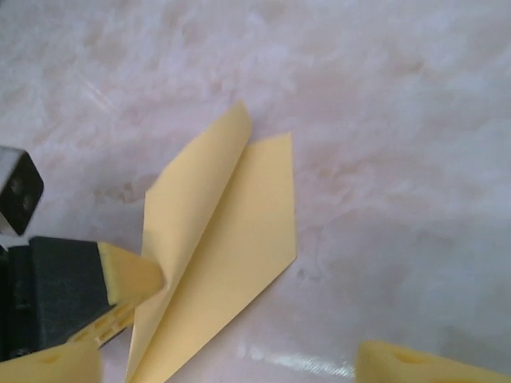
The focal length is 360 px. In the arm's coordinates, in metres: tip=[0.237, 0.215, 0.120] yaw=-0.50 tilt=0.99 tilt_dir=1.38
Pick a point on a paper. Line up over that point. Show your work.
Paper: pixel (219, 228)
Spot straight below the gripper: (321, 381)
Gap right in the image ≈ -0.060 m
Gap up in the image ≈ 0.101 m
Image right, in the arm's axes = (cos(yaw), sin(yaw)) = (cos(-0.50), sin(-0.50)) = (0.878, -0.479)
Image up, in the arm's axes = (-sin(yaw), cos(yaw)) = (0.479, 0.878)
Move = gap right * image right + gap up * image up = -0.060 * (0.878, -0.479) + 0.101 * (0.479, 0.878) = (-0.004, 0.117) m
Goal = tip + move = (0.237, 0.215) + (-0.004, 0.117) = (0.233, 0.332) m
Length of the move = sqrt((-0.004)^2 + 0.117^2) = 0.117 m
Already lined up (within 0.02 m)? 0.117 >= 0.02, so no
